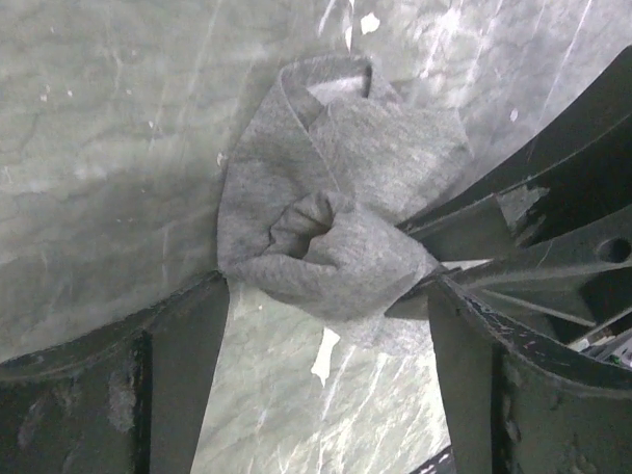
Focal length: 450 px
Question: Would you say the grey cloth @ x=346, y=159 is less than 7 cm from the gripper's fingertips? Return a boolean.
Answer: true

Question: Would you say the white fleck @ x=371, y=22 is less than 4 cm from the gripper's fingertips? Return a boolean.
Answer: false

